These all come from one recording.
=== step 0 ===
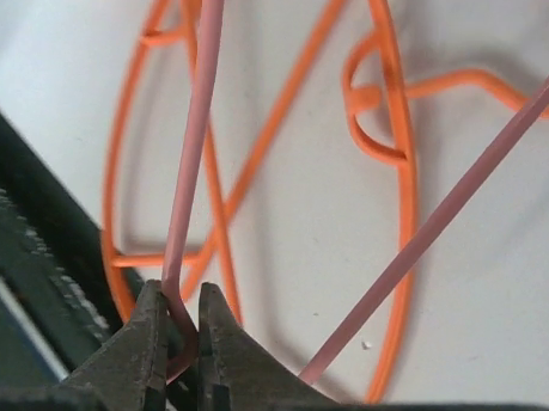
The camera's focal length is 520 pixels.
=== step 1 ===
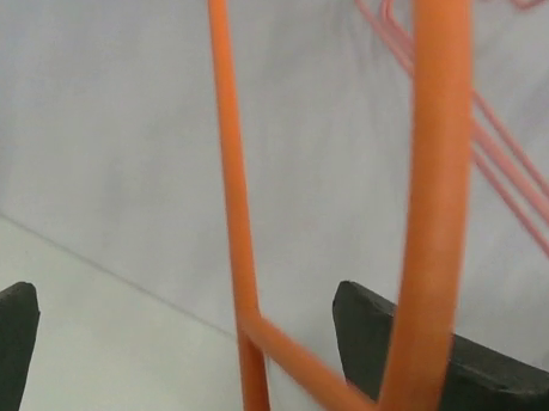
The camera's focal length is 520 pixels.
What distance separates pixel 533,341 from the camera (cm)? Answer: 46.7 cm
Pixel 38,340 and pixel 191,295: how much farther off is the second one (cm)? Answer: 8.4 cm
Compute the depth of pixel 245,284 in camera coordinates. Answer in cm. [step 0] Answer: 27.9 cm
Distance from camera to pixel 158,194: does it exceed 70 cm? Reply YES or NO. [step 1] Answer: NO
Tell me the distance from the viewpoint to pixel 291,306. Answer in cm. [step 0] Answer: 27.1 cm
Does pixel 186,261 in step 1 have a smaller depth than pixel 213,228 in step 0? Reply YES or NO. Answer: NO
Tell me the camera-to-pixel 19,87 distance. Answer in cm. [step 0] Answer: 34.1 cm
